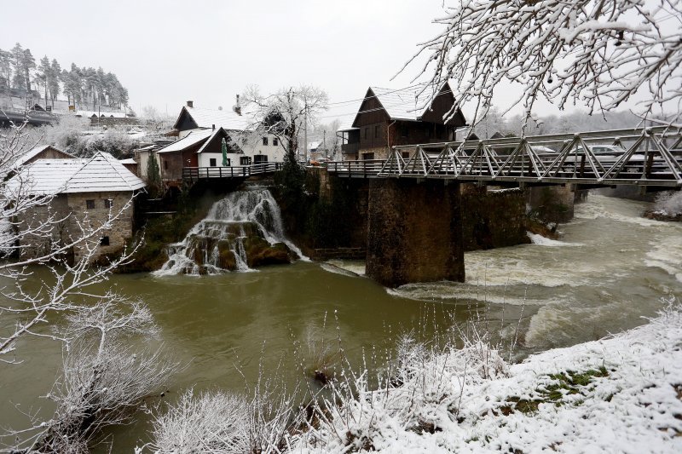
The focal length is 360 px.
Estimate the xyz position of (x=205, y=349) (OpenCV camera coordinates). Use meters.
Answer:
(-4.56, 4.11, 11.98)

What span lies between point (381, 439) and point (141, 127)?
236 ft

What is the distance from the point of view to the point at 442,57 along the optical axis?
5129mm

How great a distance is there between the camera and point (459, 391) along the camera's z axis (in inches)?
229

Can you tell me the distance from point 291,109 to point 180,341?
74.7 feet

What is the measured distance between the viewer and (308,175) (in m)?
25.0

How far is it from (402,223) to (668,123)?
1408 cm

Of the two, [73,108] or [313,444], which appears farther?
[73,108]

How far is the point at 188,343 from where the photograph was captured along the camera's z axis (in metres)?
12.4

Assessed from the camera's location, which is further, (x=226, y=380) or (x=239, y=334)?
(x=239, y=334)

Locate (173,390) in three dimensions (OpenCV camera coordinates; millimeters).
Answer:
(-4438, 4336, 9477)

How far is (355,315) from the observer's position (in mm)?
14734

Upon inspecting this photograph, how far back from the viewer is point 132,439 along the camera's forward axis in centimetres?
767

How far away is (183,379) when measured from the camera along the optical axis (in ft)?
33.2

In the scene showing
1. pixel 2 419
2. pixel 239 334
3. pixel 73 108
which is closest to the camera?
pixel 2 419

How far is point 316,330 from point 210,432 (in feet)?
23.8

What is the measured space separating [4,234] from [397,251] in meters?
14.5

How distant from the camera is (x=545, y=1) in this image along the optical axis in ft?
12.0

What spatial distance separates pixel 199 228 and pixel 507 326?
18.4 m

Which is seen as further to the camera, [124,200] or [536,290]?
[124,200]

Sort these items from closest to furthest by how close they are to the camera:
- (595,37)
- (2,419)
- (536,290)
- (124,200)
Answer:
(595,37) → (2,419) → (536,290) → (124,200)

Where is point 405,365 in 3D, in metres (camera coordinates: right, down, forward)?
(1.22, 2.64, 6.80)

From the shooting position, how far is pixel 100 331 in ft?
36.7
